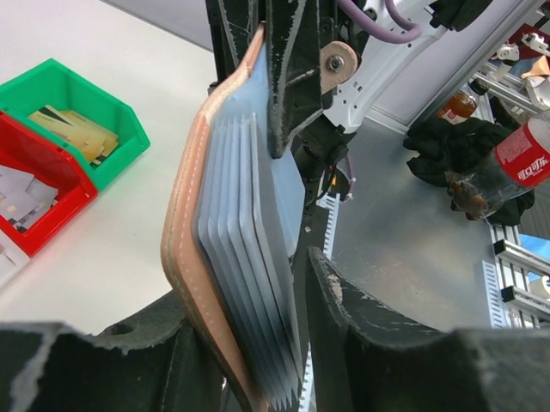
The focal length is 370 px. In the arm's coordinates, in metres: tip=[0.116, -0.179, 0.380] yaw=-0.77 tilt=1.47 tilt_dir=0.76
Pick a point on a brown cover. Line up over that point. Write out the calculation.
Brown cover: pixel (184, 266)
Where the gripper would land: (168, 386)
Error right in the image ≈ -0.037 m, after correcting for the viewing angle (in raw pixels, the point is right of the landing spot)
Error up in the image ≈ -0.036 m, after correcting for the viewing angle (in raw pixels, the point is above the landing spot)
Image right, in the arm's axes = (cos(yaw), sin(yaw)) = (cos(-0.77), sin(-0.77)) = (0.718, -0.696)
Image up, in the arm's axes = (-sin(yaw), cos(yaw)) = (0.696, 0.718)
Move = error right * image right + error up * image up = -0.037 * (0.718, -0.696) + (-0.036) * (0.696, 0.718) = (-0.052, 0.000) m
New position = tip + move = (0.116, -0.179) + (-0.052, 0.000) = (0.064, -0.179) m
Length of the move = sqrt((-0.052)^2 + 0.000^2) = 0.052 m
Lined up to begin with (within 0.02 m)? 0.052 >= 0.02, so no
